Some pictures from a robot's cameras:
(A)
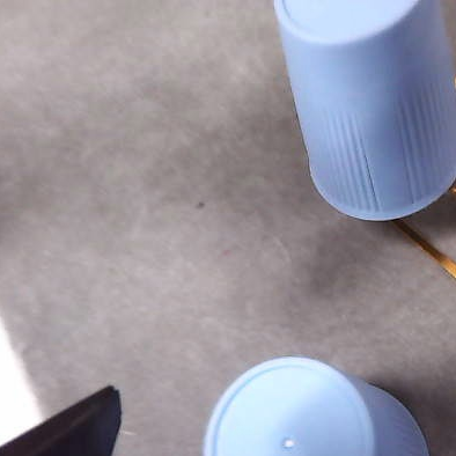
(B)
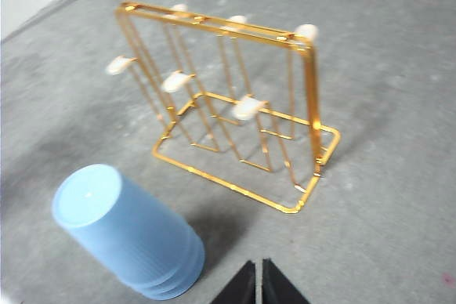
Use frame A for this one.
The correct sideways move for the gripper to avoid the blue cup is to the left.
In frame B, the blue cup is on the left.
